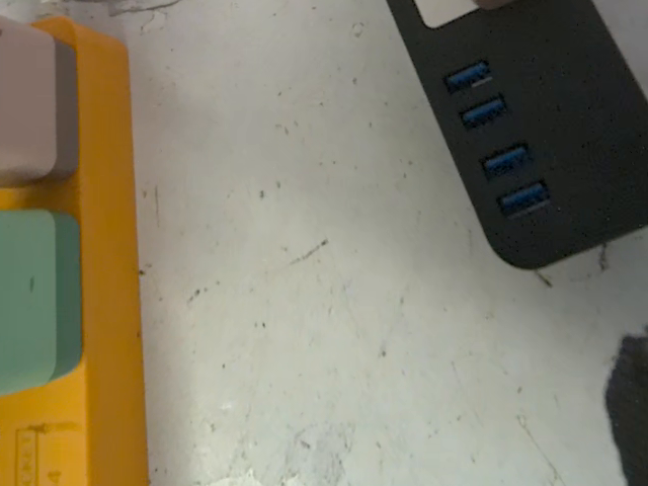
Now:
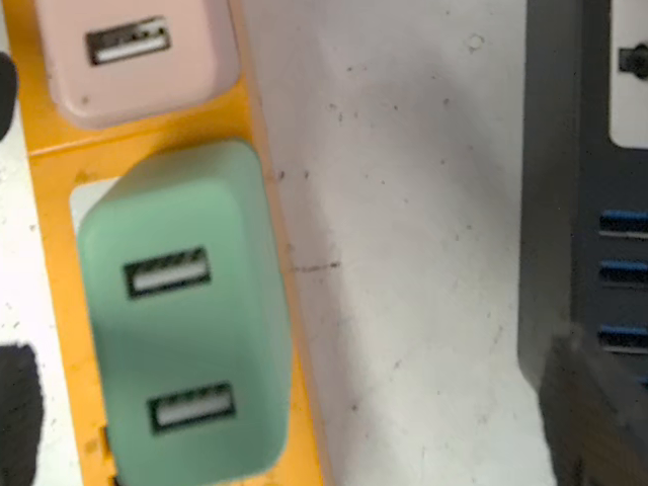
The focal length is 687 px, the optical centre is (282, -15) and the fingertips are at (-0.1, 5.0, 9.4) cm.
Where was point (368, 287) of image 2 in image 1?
[354, 248]
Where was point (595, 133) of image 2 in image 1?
[416, 29]
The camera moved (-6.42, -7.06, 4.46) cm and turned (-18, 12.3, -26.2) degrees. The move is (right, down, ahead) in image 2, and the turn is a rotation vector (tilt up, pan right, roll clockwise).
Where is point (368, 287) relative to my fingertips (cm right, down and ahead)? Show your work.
Same point in image 1: (354, 248)
Lens distortion: small
With the camera's turn undone = (354, 248) rotated by (18, -12.3, 26.2) degrees = (140, 0)
Disparity in y = 0 − 287 = -287 px
Pixels from centre = 0 − (-15) = 15 px
Depth = (focal length × move down − pixels from centre × move ahead) ÷ disparity = (687 × (-7.06) − 15 × 4.46) ÷ (-287) = (-4850.22 − 66.9) ÷ (-287) = -4917.12 ÷ (-287) = 17.1 cm
Right of the camera ≈ 2.1 cm
Down from the camera ≈ 7.0 cm
From the fingertips = (right, down, depth) − fingertips = (2.1, 7.0, 17.1) − (-0.1, 5.0, 9.4) = (2.2, 2.0, 7.7) cm
Between the fingers? no
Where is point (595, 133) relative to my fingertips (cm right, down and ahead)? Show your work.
Same point in image 1: (416, 29)
Lens distortion: small
With the camera's turn undone = (416, 29) rotated by (18, -12.3, 26.2) degrees = (288, -160)
Disparity in x = 288 − 595 = -307 px
Pixels from centre = 288 − 282 = 6 px
Depth = (focal length × move right − pixels from centre × move ahead) ÷ disparity = (687 × (-6.42) − 6 × 4.46) ÷ (-307) = (-4410.54 − 26.76) ÷ (-307) = -4437.3 ÷ (-307) = 14.5 cm
Right of the camera ≈ 6.6 cm
Down from the camera ≈ 2.9 cm
From the fingertips = (right, down, depth) − fingertips = (6.6, 2.9, 14.5) − (-0.1, 5.0, 9.4) = (6.7, -2.1, 5.1) cm
Between the fingers? no
